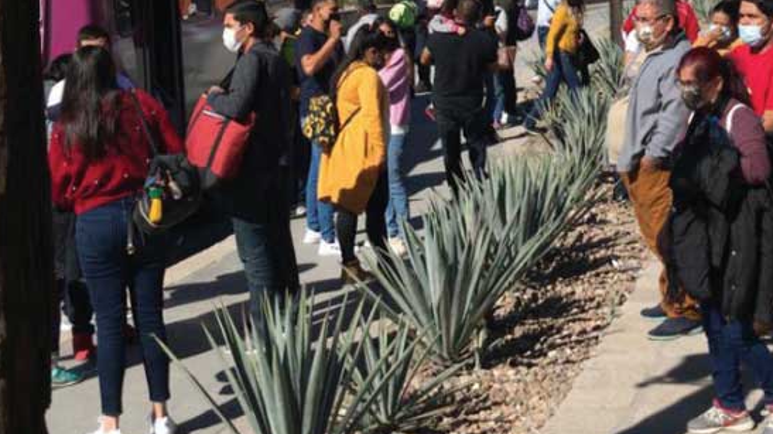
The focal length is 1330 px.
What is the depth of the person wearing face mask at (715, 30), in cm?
817.2
